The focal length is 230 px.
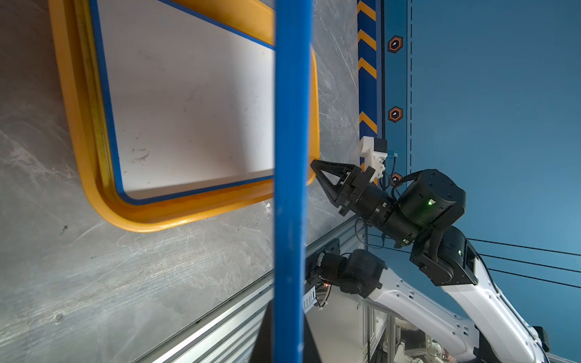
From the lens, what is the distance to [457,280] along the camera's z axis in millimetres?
352

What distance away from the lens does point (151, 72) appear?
0.864ft

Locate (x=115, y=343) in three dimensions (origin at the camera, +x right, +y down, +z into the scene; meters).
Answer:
(-0.194, 0.168, 0.249)

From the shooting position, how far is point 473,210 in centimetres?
64.0

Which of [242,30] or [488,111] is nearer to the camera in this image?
[242,30]

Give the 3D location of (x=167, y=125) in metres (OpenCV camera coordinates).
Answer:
(-0.154, -0.065, 0.281)

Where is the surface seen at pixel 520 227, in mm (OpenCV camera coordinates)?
(575, 107, 586)

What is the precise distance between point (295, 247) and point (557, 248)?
0.81 meters

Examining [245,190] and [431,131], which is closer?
[245,190]

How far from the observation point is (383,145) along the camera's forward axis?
0.43m

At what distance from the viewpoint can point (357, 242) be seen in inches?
30.64

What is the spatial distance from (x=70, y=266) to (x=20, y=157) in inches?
4.01

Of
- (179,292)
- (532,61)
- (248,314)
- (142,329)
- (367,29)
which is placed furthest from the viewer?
(367,29)

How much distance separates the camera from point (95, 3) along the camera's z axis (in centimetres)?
21.9

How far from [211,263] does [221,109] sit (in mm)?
217

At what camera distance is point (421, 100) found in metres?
0.68

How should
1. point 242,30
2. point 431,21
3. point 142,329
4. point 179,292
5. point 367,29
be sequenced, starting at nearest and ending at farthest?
point 142,329, point 179,292, point 242,30, point 431,21, point 367,29

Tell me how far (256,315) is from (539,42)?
822 millimetres

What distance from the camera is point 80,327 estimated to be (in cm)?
22.5

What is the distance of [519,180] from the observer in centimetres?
57.8

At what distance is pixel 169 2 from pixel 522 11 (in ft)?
2.44

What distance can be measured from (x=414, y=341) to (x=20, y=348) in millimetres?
1445

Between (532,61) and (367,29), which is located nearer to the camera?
(532,61)
